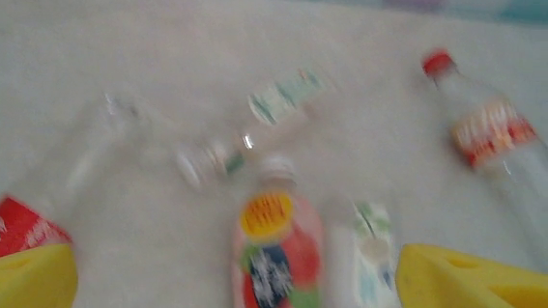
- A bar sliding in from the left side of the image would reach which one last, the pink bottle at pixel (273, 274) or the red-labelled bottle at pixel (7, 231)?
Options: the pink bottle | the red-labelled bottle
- the pink bottle
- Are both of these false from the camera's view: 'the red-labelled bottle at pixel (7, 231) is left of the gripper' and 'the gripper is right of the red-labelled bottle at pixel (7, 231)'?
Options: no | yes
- no
